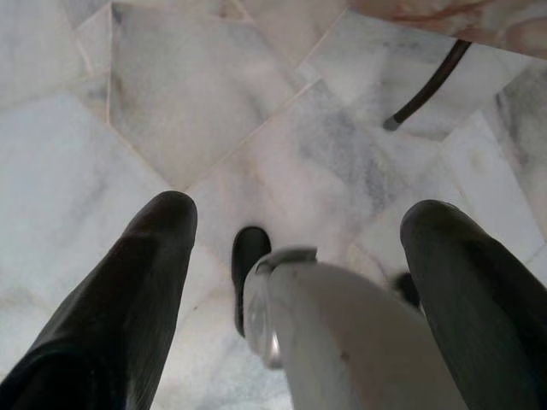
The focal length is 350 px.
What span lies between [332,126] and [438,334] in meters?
0.591

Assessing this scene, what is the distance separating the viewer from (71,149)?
57.9cm

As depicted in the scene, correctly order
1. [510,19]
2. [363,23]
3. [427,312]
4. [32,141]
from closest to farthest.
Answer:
[427,312] → [510,19] → [32,141] → [363,23]

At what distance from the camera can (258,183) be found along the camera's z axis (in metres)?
0.624

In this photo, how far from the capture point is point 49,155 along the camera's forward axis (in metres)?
0.574

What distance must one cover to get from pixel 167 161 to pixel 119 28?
0.240 m

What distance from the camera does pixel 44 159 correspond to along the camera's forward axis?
1.882ft

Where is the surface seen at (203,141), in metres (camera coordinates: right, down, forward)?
(-0.126, -0.109, 0.610)

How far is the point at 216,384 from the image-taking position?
61.2cm

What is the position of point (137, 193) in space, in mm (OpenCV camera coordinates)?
(-237, -17, 593)

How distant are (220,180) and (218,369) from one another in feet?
1.099

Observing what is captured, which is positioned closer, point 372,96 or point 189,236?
point 189,236

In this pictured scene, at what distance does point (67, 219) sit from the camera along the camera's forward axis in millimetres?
579

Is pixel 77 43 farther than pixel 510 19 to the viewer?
Yes

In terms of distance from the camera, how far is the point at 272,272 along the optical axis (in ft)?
0.903

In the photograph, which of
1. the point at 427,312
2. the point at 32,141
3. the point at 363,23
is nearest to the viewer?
the point at 427,312

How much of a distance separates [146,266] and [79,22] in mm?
674

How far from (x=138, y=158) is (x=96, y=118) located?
0.096 meters

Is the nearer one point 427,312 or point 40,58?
point 427,312

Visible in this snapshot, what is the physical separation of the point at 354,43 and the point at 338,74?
0.224ft

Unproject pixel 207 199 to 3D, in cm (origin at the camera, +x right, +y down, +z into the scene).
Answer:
(-12.0, -0.7, 61.0)

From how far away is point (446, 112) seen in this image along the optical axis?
0.680m

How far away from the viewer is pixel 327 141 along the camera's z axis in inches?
25.33
